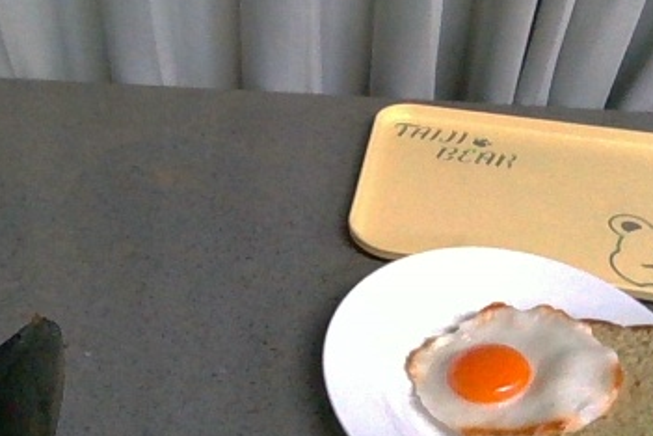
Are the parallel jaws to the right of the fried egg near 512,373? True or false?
false
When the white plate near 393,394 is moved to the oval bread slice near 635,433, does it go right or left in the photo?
right
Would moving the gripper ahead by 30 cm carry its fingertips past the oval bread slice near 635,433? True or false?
true
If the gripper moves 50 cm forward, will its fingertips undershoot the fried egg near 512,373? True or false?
false
